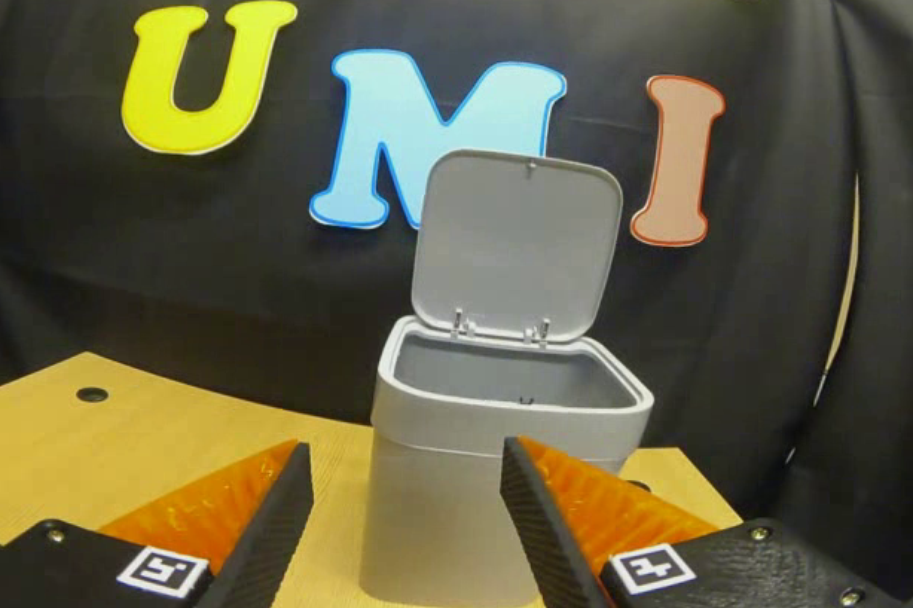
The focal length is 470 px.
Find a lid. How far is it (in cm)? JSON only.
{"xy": [516, 240], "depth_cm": 44.2}
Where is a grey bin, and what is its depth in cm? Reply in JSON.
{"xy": [491, 373], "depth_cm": 46.9}
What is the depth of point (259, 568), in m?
0.079
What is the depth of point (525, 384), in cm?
46.8
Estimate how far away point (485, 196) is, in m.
0.434
